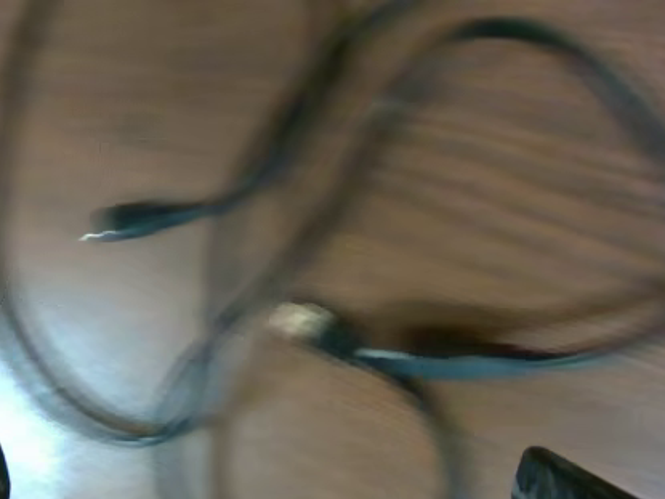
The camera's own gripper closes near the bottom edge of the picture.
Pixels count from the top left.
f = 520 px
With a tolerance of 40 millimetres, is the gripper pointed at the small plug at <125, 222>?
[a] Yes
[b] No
[b]
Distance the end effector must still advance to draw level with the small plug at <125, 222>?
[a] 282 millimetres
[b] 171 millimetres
[b]
